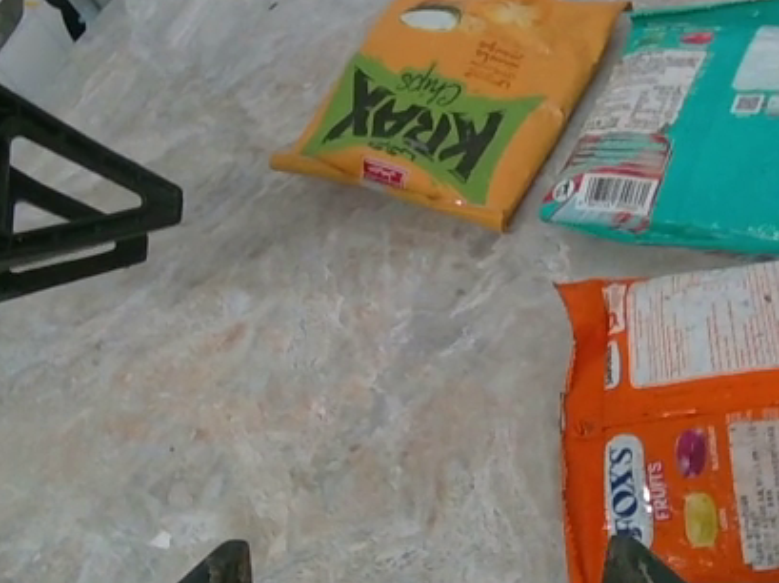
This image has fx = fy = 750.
Query: If the image were flipped horizontally, which would be further left, the yellow-orange packet at [458, 92] or the teal packet at [720, 136]?
Result: the teal packet
Query: Which side of the yellow-orange packet at [458, 92] would I tap, left or right as seen in the image, to move it closer to the teal packet at [720, 136]?
Result: left
